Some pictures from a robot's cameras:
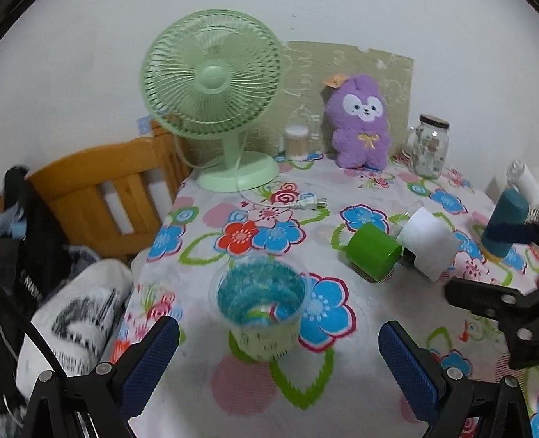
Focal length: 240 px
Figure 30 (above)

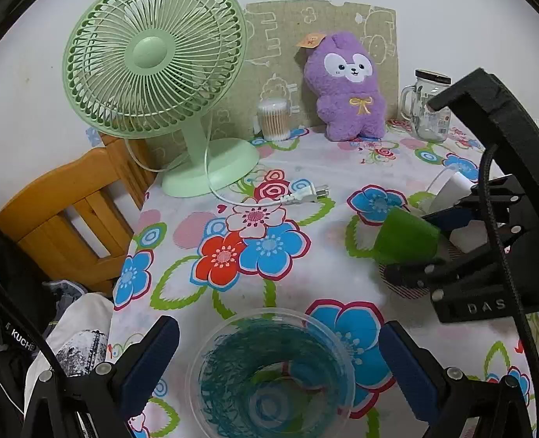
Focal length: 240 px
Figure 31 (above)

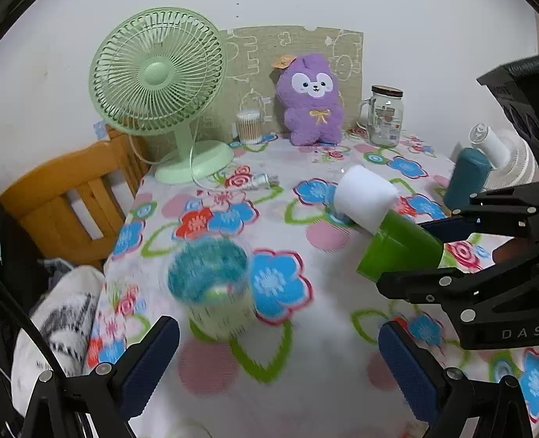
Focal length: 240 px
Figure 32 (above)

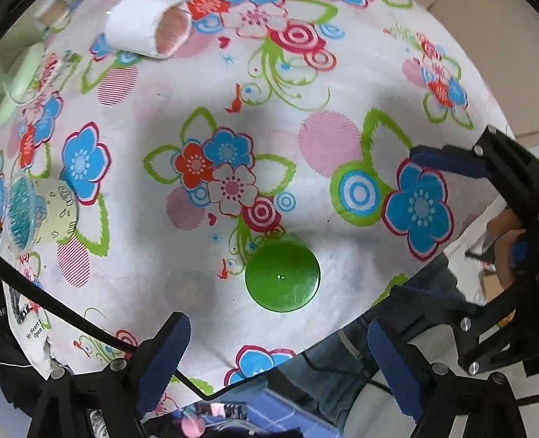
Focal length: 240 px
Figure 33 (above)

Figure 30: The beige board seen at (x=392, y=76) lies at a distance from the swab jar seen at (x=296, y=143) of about 0.309 m.
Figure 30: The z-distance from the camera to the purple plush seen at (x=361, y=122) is 0.446 m.
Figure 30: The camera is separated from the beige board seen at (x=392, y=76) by 0.459 m.
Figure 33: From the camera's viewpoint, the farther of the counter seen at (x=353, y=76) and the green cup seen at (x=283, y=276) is the counter.
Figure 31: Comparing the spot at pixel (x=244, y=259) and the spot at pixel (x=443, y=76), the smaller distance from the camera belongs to the spot at pixel (x=244, y=259).
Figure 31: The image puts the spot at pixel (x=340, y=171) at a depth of 0.328 m.
